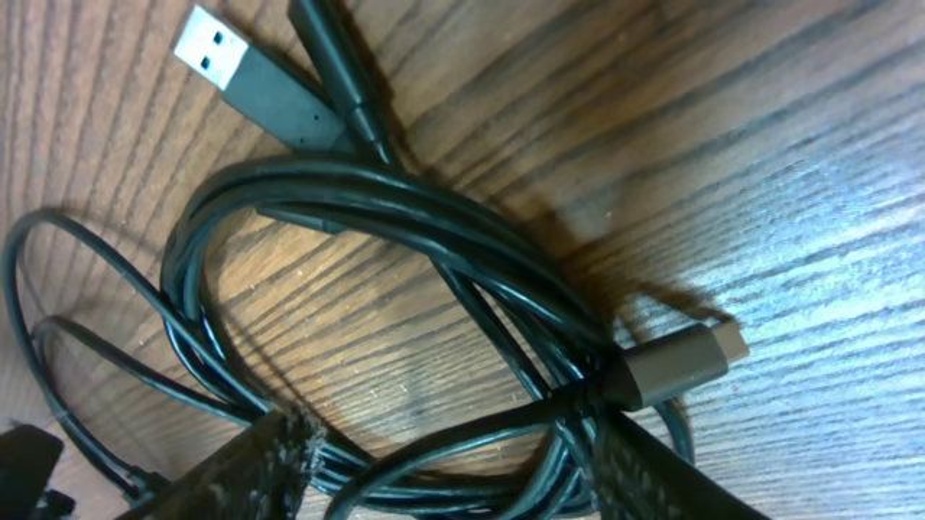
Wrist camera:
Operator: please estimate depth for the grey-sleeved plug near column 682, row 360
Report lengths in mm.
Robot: Around 94 mm.
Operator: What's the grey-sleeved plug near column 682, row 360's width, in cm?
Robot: 1.1 cm
